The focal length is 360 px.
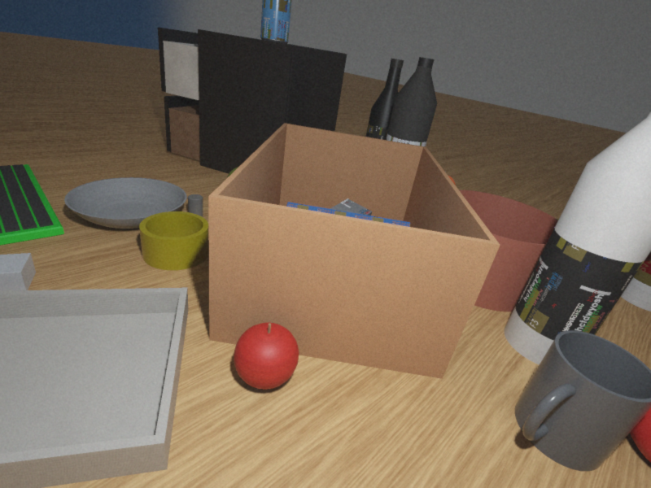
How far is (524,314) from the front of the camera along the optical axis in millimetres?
446

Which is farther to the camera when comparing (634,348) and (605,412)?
(634,348)

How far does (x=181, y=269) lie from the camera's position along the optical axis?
503mm

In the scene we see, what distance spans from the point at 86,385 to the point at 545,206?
44.13 inches

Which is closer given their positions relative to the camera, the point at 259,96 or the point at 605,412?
the point at 605,412

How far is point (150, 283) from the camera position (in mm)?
468

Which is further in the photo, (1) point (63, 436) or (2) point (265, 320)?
(2) point (265, 320)

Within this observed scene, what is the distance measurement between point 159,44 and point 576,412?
979 mm

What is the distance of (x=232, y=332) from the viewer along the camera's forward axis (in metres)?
0.389

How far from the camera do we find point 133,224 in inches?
21.36

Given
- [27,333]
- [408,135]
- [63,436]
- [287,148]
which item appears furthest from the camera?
[408,135]

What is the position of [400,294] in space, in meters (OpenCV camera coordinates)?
(0.073, 0.049, 0.350)

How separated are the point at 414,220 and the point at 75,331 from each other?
19.62 inches

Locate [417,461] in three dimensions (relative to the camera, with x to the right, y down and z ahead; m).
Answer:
(0.080, 0.188, 0.311)

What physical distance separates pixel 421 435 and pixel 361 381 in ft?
0.245

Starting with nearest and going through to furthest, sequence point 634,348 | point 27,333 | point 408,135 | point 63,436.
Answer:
point 63,436 → point 27,333 → point 634,348 → point 408,135

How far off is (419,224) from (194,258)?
349mm

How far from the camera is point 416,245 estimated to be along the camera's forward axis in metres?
0.324

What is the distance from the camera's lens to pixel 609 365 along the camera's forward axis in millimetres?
348

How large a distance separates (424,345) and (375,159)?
0.388 metres

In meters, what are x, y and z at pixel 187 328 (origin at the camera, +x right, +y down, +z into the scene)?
(-0.155, 0.096, 0.407)

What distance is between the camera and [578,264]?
384 millimetres

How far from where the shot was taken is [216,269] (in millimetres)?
353
